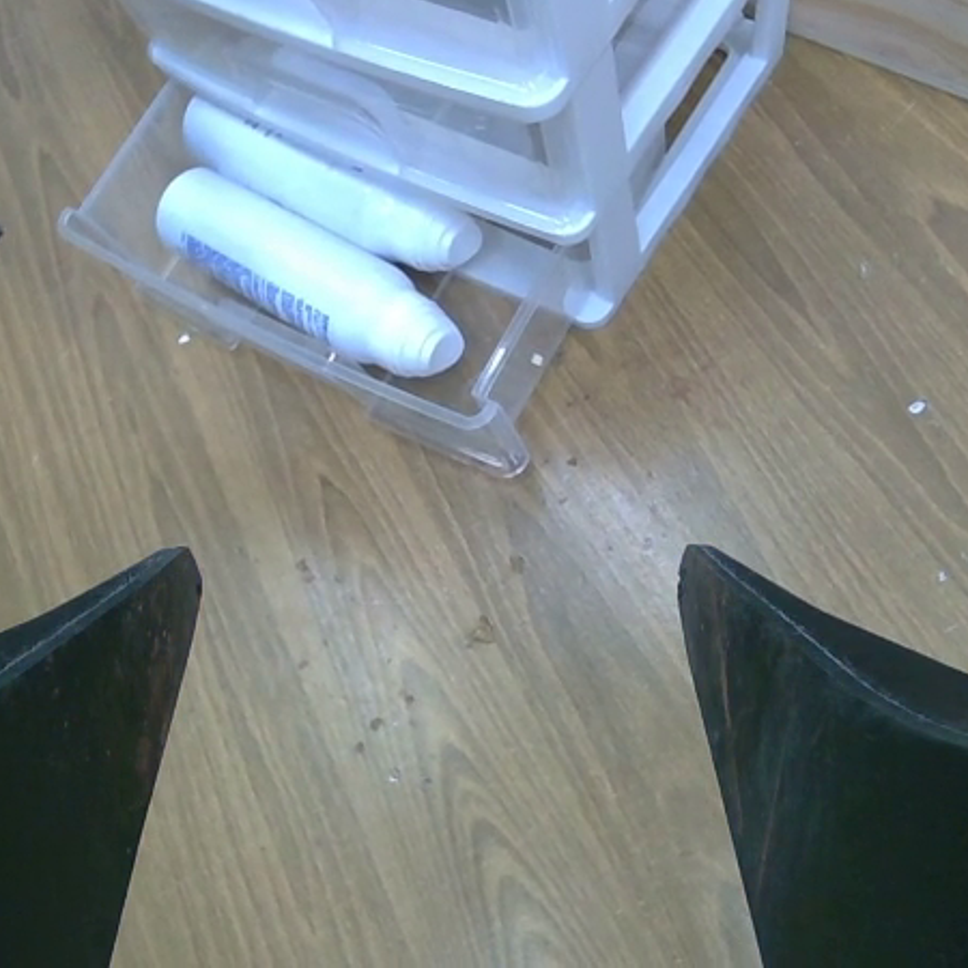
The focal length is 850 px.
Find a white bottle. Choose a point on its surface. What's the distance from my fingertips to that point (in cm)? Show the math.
Where the fingertips would meet: pixel (433, 568), depth ≈ 14.9 cm
White bottle: pixel (321, 285), depth ≈ 34.7 cm
Ahead = object depth - fingertip depth = 34.7 - 14.9 = 19.8 cm
Right of the fingertips ≈ -5.4 cm
Down from the fingertips ≈ -9.0 cm
Straight-line distance = sqrt(ahead^2 + right^2 + down^2) = sqrt(19.8^2 + (-5.4)^2 + (-9.0)^2) = 22.4 cm
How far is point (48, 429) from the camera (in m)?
0.422
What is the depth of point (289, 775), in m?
0.334
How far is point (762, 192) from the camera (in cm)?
36.6
